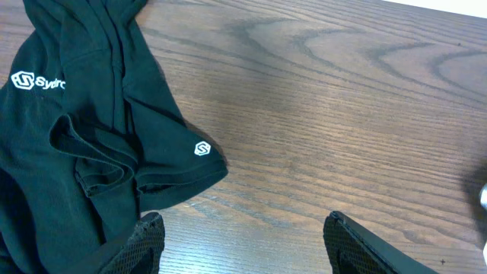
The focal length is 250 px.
Find the gripper displacement, left-right and up-down in the camera view, that aligns it with the small white logo at pixel 24,80. Answer: Left by 10.2 in / up by 0.2 in.
What's the spacing between the jaw tips and the black garment at pixel 105,160? Answer: Around 8.4 in.
how far do I still have to push forward to be even with the small white logo at pixel 24,80 Answer: Around 8.5 in.
